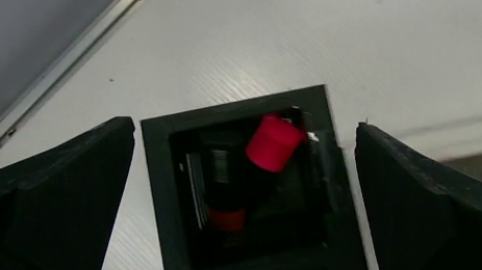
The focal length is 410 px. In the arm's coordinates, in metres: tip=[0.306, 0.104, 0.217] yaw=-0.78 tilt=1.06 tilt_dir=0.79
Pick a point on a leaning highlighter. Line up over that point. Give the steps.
Leaning highlighter: at (273, 141)
Going straight down, the gripper lands at: (247, 140)
Gap right in the image ~ 0.015 m
Gap up in the image ~ 0.001 m
Image right, in the arm's axes = (cos(yaw), sin(yaw)) = (cos(-0.78), sin(-0.78)) = (0.711, -0.703)
Image up, in the arm's axes = (-sin(yaw), cos(yaw)) = (0.703, 0.711)
Move = gap right * image right + gap up * image up = 0.015 * (0.711, -0.703) + 0.001 * (0.703, 0.711) = (0.011, -0.010) m
Target = tip + move = (0.306, 0.104) + (0.011, -0.010) = (0.317, 0.094) m
Distance to move = sqrt(0.011**2 + (-0.010)**2) = 0.015 m
Lined up before moving (within 0.02 m)? 0.015 < 0.02, so yes
